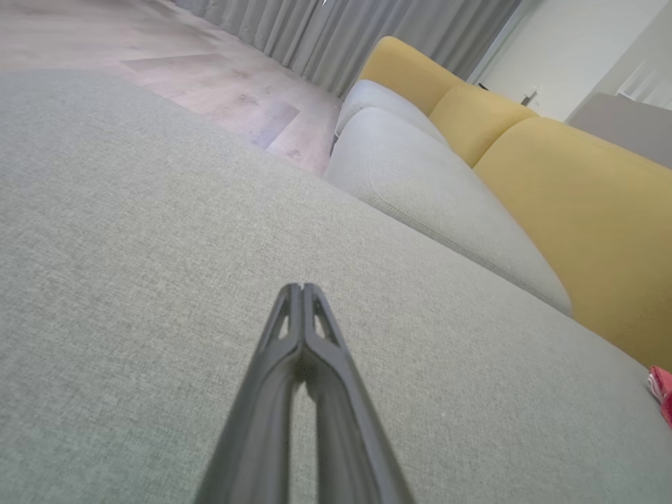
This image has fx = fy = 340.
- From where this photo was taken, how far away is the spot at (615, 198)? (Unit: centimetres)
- 88.9 centimetres
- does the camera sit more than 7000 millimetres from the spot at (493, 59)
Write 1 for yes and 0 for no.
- 0
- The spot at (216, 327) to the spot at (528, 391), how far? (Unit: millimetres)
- 257 millimetres
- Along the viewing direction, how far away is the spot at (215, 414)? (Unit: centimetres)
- 14.7 centimetres
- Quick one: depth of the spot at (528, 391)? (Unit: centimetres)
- 28.7 centimetres
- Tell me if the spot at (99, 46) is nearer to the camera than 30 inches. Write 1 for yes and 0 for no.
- 0
